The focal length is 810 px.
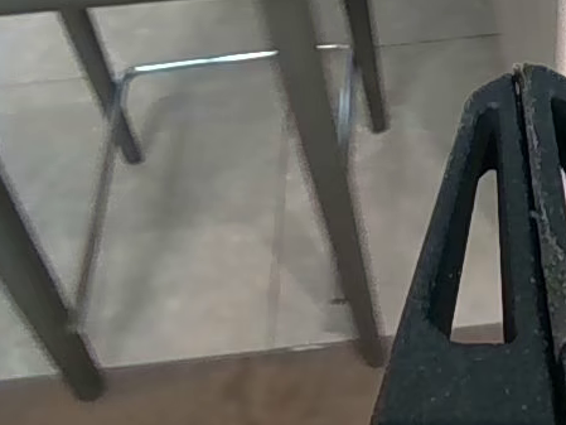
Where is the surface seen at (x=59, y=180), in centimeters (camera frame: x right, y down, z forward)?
(-32.6, -5.2, 131.6)

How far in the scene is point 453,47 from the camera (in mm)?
1341

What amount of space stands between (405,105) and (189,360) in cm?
50.8

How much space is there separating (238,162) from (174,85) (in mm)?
240

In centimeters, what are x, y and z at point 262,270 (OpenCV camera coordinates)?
(-2.1, 7.5, 111.3)

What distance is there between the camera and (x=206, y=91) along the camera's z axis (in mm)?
1396

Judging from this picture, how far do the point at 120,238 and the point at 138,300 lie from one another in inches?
4.65

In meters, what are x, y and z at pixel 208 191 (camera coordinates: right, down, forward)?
(-0.102, -0.033, 1.237)

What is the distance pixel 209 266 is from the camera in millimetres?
1140

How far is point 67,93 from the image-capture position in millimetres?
1463

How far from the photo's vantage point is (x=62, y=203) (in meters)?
1.281

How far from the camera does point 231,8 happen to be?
1548 millimetres

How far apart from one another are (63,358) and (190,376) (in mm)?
145

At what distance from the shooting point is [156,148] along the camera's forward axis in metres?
1.321

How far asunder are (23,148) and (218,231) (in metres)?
0.400

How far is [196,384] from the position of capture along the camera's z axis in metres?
1.023

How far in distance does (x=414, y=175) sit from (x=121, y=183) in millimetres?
439

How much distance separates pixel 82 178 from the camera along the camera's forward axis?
1311 millimetres
